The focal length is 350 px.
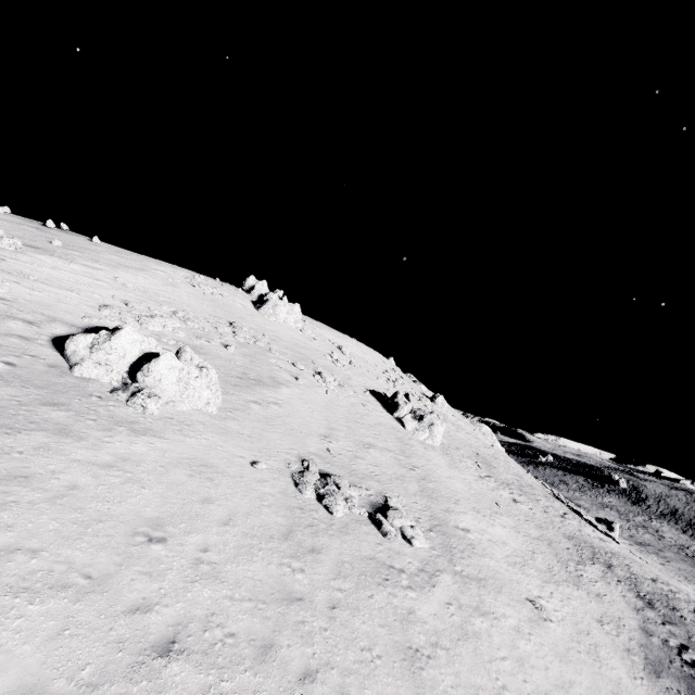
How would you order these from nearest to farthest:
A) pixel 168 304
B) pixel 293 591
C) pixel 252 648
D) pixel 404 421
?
pixel 252 648 < pixel 293 591 < pixel 168 304 < pixel 404 421

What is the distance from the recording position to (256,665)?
25.9 feet

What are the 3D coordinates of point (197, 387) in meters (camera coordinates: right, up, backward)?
(-7.30, -1.92, -16.86)

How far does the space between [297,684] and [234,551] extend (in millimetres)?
3860

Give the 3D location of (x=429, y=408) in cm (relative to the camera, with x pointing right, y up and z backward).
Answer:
(1230, -920, -5212)

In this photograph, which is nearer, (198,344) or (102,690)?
(102,690)

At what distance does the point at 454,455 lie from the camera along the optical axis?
3438 cm

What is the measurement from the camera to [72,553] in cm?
825

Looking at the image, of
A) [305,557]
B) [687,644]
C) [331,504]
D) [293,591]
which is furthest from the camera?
[687,644]

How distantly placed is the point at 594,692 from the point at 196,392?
64.9 feet

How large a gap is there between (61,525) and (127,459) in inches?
129

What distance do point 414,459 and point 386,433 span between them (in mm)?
3178

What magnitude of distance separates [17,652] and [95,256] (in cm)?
3380

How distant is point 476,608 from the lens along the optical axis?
45.5 feet

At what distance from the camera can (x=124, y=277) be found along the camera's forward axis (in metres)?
30.5

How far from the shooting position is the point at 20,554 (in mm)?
7691

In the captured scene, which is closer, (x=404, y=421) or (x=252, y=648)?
(x=252, y=648)

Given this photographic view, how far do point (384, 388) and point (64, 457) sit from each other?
1431 inches

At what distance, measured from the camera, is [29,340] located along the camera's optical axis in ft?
52.5

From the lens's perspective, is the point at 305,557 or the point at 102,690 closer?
the point at 102,690

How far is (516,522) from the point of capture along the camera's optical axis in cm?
2542

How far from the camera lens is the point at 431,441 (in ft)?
109

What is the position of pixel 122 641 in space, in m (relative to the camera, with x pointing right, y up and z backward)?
(-4.61, -6.01, -7.11)
